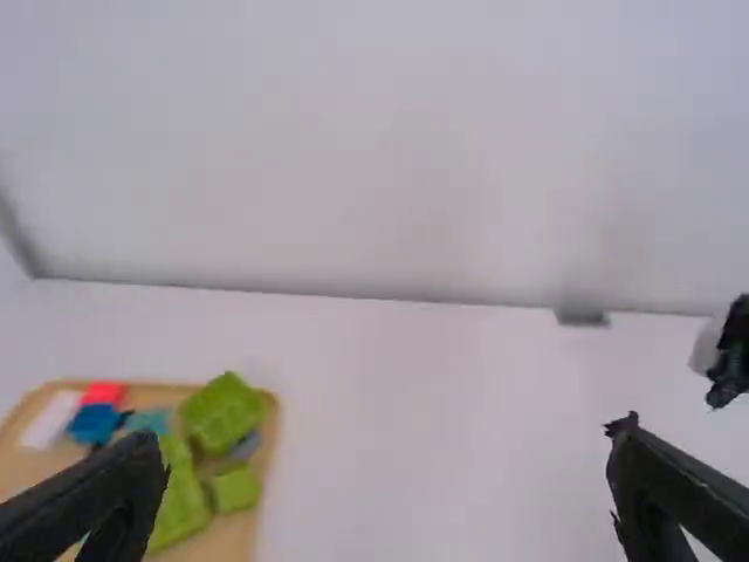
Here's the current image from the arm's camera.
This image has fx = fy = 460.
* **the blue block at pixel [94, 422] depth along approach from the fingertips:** 25.8 cm.
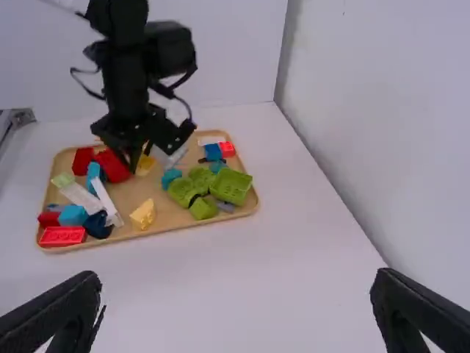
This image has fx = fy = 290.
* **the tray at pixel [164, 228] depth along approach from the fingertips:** 33.3 cm.
